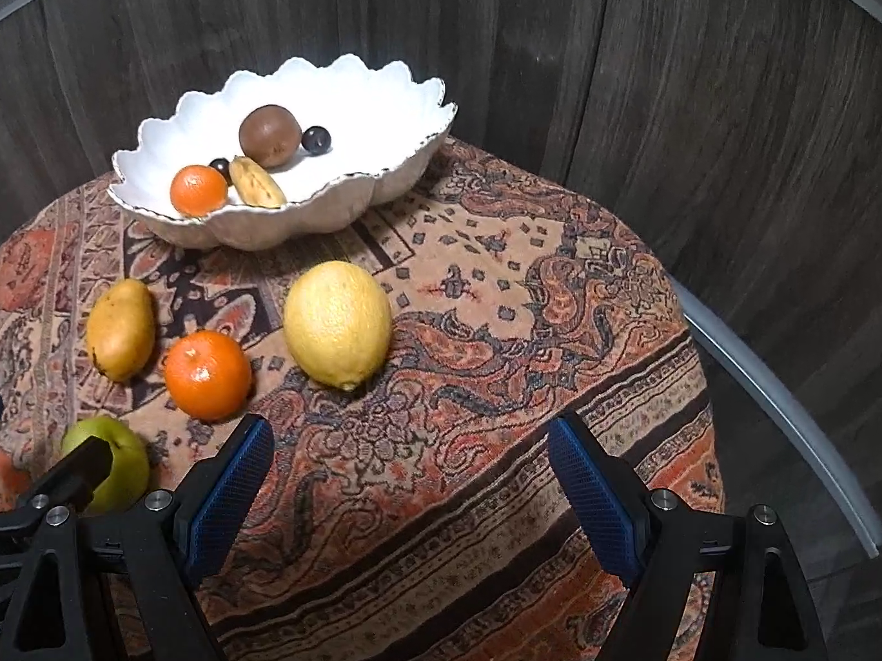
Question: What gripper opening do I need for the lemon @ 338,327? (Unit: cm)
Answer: approx. 5.2 cm

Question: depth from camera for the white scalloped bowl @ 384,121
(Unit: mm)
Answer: approx. 345 mm

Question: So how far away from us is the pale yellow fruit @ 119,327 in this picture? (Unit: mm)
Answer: approx. 183 mm

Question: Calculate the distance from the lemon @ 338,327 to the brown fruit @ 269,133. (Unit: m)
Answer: approx. 0.216 m

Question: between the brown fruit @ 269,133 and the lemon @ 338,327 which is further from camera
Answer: the brown fruit

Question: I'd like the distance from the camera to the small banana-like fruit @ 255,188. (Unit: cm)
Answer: approx. 26.3 cm

